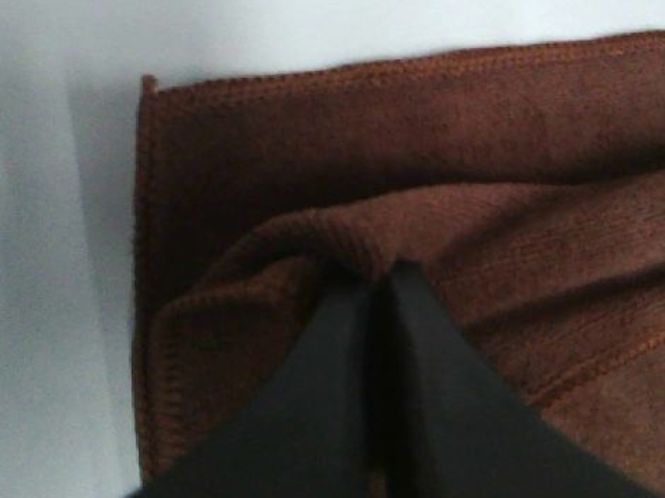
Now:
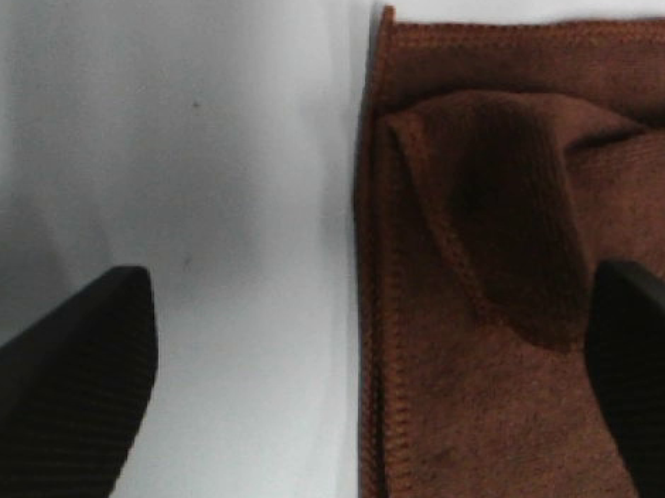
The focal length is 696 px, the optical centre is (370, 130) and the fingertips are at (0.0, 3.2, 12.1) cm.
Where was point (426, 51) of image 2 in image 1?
[187, 117]
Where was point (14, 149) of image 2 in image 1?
out of view
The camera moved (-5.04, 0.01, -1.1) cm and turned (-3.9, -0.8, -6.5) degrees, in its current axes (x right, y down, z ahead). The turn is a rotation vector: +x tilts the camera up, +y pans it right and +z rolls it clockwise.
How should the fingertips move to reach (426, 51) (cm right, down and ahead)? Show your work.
Same point in image 1: (187, 117)
Lens distortion: small
Without the rotation = (187, 117) rotated by (3.9, 0.8, 6.5) degrees = (202, 50)
Shift in x = 202 - 426 = -224 px
Pixels from centre = 202 - 370 = -168 px
Depth = (focal length · move right - pixels from centre · move ahead) / shift = (696 · (-5.04) - (-168) · (-1.1)) / (-224) = (-3507.84 - 184.8) / (-224) = -3692.64 / (-224) = 16.5 cm
Right of the camera = (x - centre x) · depth / focal length = (426 - 370) · 16.5 / 696 = 1.3 cm
Down from the camera = (y - centre y) · depth / focal length = (51 - 130) · 16.5 / 696 = -1.9 cm
From the fingertips = (right, down, depth) - fingertips = (1.3, -1.9, 16.5) - (0.0, 3.2, 12.1) = (1.3, -5.1, 4.4) cm
Between the fingers? no
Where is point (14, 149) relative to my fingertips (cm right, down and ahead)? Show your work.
Same point in image 1: out of view, so can't triangulate
Depth by eye ≈ 12.6 cm
Right of the camera = (x - centre x) · depth / focal length = (14 - 370) · 12.6 / 696 = -6.4 cm
Down from the camera = (y - centre y) · depth / focal length = (149 - 130) · 12.6 / 696 = 0.3 cm
From the fingertips = (right, down, depth) - fingertips = (-6.4, 0.3, 12.6) - (0.0, 3.2, 12.1) = (-6.4, -2.9, 0.5) cm
Between the fingers? no
